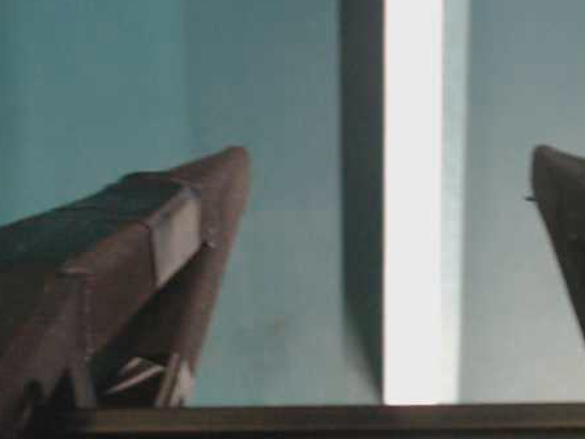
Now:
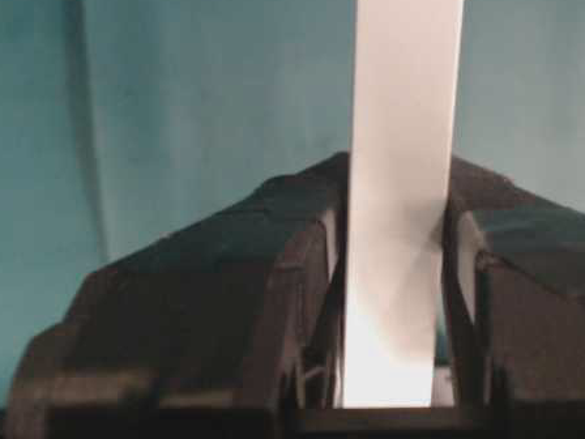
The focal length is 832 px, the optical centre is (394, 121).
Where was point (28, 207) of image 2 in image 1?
out of view
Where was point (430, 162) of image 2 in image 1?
moved
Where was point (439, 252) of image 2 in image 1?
moved
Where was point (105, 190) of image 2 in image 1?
out of view
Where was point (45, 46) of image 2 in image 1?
out of view
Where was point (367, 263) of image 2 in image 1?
moved
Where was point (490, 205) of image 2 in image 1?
on the gripper
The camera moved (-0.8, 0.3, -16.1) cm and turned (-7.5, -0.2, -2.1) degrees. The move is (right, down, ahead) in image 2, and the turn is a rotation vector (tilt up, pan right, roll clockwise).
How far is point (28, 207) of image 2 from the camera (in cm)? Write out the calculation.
Match in image 1: out of view, so can't triangulate
Depth ≈ 46.0 cm
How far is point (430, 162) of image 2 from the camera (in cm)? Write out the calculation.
Match in image 1: it moved, so can't triangulate
Depth ≈ 12.5 cm
